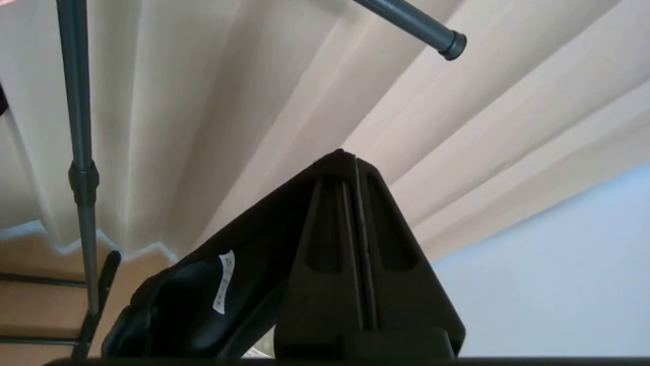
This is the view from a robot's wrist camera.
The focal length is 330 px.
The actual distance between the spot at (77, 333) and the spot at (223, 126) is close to 0.81 metres.
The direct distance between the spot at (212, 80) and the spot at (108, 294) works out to 0.83 metres.
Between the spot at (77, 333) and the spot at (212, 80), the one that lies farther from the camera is the spot at (77, 333).
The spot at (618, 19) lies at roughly 0.46 metres from the camera.
